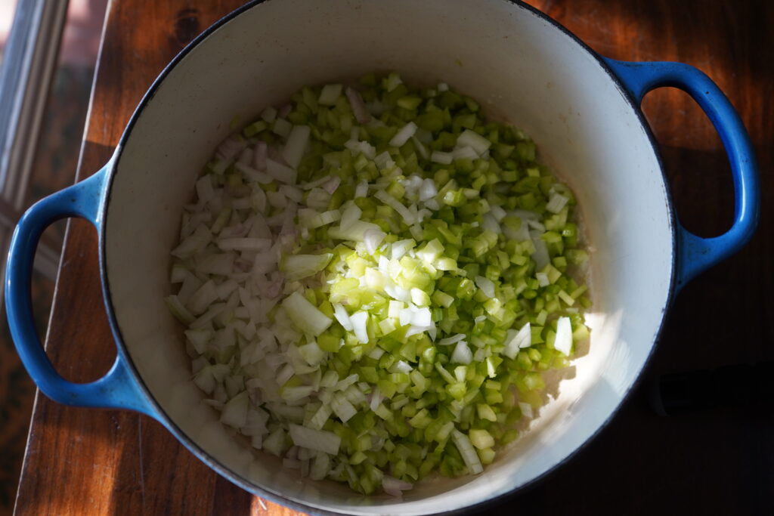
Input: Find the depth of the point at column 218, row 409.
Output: 463 mm
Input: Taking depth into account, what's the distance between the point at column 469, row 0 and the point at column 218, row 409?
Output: 224 mm
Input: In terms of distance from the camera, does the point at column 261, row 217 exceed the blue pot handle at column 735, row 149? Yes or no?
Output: yes
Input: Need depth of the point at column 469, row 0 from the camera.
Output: 448 mm
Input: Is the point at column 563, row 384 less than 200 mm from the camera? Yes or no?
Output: no
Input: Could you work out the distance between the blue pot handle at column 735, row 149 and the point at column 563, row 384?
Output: 139 mm
